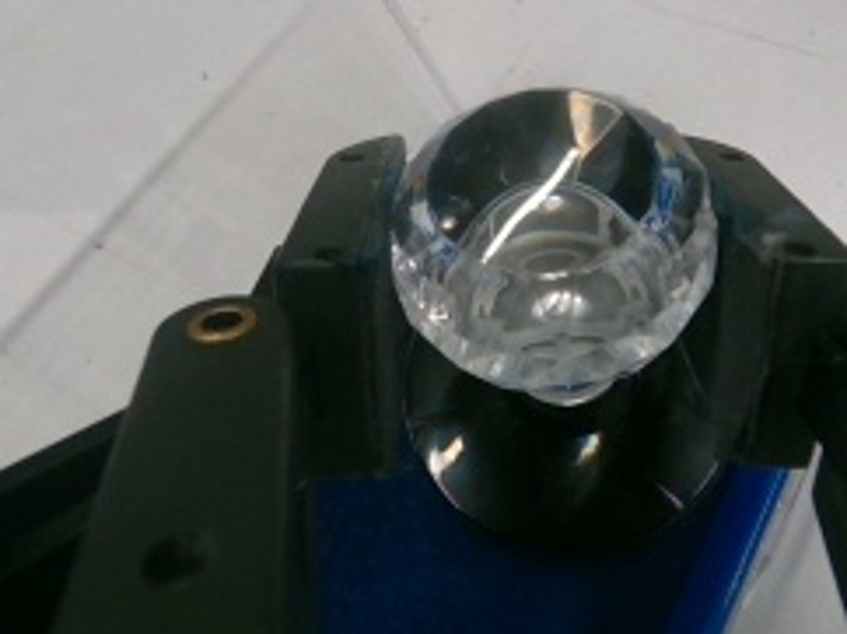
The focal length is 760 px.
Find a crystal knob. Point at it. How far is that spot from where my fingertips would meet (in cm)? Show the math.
Where the fingertips would meet: at (531, 220), depth ≈ 10.8 cm
Crystal knob: at (554, 225), depth ≈ 8.5 cm
Forward = object depth - fingertip depth = 8.5 - 10.8 = -2.3 cm
Right of the fingertips ≈ 0.2 cm
Down from the fingertips ≈ 0.2 cm
Straight-line distance = √(forward² + right² + down²) = √((-2.3)² + 0.2² + 0.2²) = 2.3 cm
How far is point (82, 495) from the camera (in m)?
0.070
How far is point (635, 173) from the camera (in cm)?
8.8
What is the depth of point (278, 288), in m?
0.079
